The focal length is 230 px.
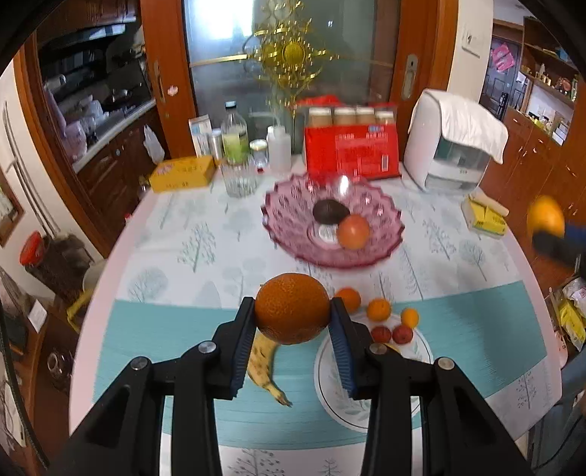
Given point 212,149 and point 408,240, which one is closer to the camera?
point 408,240

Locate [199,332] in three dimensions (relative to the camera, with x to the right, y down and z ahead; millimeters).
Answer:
(-153, 155, 339)

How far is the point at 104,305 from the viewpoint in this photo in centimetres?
35.1

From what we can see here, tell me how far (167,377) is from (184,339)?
1.049 ft

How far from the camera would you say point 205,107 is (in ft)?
1.98

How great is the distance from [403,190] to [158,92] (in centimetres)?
80.7

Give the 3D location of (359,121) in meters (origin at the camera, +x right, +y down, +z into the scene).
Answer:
(0.172, -0.301, 0.529)

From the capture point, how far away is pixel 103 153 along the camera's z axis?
101.5 cm

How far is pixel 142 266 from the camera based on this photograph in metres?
0.42

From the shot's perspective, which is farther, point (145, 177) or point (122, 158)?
point (145, 177)

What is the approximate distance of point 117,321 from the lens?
13.09 inches

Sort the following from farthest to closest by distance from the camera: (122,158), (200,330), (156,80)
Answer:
(122,158) → (156,80) → (200,330)

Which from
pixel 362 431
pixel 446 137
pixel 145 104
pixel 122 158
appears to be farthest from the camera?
pixel 145 104

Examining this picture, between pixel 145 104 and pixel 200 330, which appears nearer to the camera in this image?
pixel 200 330

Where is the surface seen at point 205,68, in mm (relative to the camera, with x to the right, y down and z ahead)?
(-251, -498, 509)

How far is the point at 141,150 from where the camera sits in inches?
56.22

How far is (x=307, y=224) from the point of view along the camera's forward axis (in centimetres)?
50.0

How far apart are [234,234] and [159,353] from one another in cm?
28.4

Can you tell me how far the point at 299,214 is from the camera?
50.1 cm

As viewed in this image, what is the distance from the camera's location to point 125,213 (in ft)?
4.27

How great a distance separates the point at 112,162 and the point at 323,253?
4.909 ft

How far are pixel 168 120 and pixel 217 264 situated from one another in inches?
21.27

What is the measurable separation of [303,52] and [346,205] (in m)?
0.45
